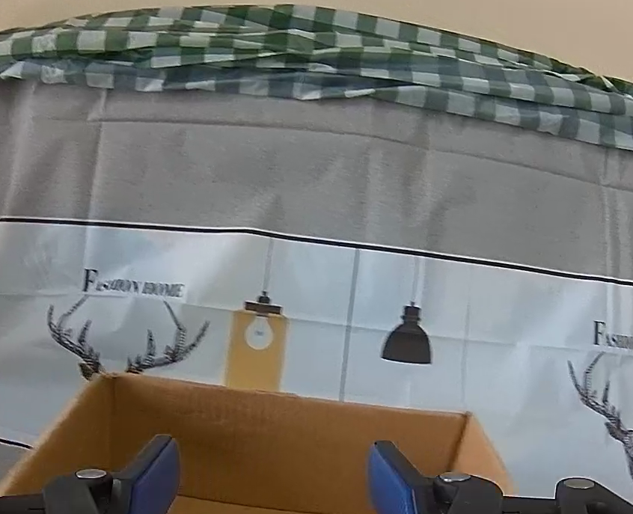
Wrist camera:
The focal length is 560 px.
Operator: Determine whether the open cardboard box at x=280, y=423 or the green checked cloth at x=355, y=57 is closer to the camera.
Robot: I'd say the open cardboard box.
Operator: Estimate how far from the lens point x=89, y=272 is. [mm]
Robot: That's 610 millimeters.
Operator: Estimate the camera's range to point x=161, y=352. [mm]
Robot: Its depth is about 590 millimeters.
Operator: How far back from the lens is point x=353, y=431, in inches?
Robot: I'd estimate 15.3 inches.
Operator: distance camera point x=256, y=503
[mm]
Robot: Depth: 404 millimeters.
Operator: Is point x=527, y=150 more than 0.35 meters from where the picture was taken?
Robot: Yes
